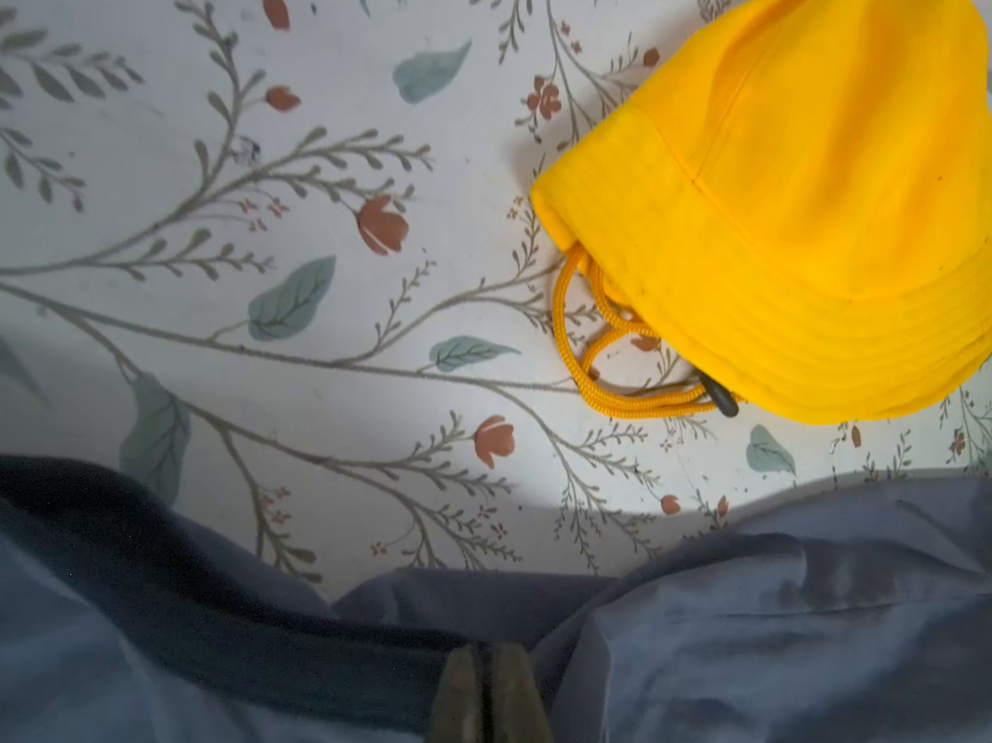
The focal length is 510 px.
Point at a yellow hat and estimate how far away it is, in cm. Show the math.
Pixel: (811, 193)
Endpoints: (715, 20), (850, 421)
Size in the image = sqrt((850 - 715)^2 + (421 - 20)^2) = 423 px
Physical size ≈ 15.6 cm
Depth = focal length * physical size / size in the image = 510 * 15.6 / 423 = 18.8 cm
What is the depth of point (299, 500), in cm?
14.7
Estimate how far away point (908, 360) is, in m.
0.220
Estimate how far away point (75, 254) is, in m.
0.129
